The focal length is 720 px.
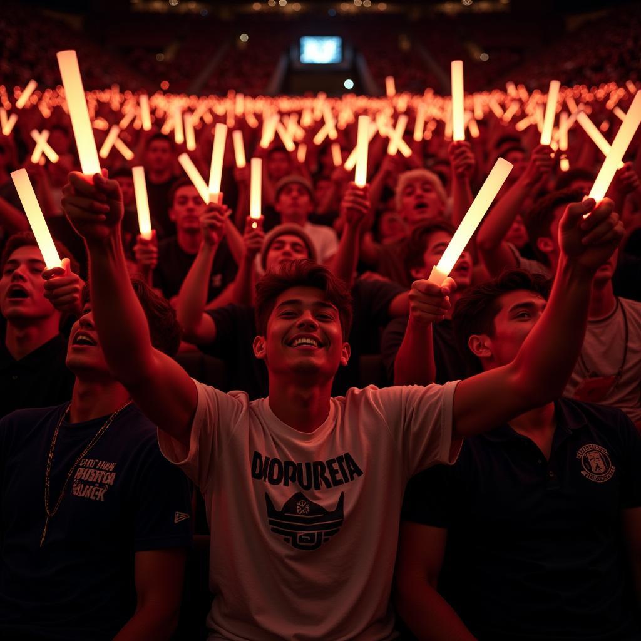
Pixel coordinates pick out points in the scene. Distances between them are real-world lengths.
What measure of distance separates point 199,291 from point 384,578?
136cm

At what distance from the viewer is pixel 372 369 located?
109 inches

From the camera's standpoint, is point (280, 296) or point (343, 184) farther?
point (343, 184)

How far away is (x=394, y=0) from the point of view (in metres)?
33.1

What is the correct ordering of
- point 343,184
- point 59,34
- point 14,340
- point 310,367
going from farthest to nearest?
point 59,34 → point 343,184 → point 14,340 → point 310,367

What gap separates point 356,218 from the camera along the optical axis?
2.54 metres

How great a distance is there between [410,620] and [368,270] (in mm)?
2791

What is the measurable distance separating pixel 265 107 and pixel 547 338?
11330mm

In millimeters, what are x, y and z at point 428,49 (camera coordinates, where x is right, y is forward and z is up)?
(4380, 29078, 11008)

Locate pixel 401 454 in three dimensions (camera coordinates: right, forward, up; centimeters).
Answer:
(18, 157, -29)

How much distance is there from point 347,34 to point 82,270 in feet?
101

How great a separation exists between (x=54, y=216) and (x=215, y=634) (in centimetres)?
297

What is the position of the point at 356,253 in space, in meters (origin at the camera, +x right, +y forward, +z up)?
(0.14, 2.72, 0.25)

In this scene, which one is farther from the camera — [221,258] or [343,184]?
[343,184]

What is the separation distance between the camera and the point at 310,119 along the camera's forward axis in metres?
8.87

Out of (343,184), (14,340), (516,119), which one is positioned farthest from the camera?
(516,119)

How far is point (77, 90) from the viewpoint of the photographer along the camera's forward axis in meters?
1.19

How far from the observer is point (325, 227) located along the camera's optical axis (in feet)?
14.0

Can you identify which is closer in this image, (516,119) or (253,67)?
(516,119)

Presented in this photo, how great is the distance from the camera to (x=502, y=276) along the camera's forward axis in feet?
6.17

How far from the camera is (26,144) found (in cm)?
603

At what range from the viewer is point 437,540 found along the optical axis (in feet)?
5.15

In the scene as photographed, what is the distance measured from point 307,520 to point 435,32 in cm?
3209
